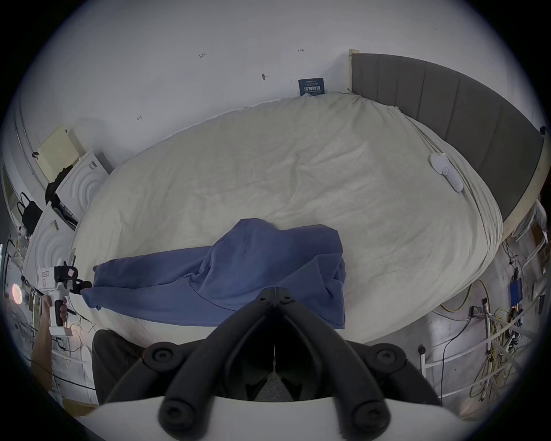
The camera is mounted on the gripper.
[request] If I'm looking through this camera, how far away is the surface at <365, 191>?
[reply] 29.6 centimeters.
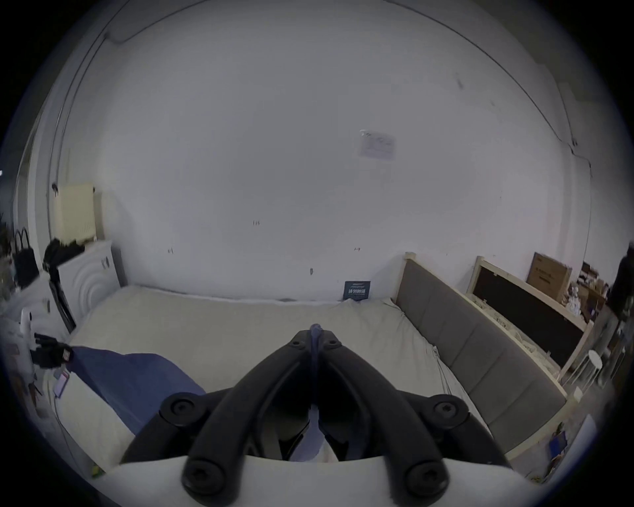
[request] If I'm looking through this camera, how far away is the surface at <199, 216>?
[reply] 100.3 centimeters.
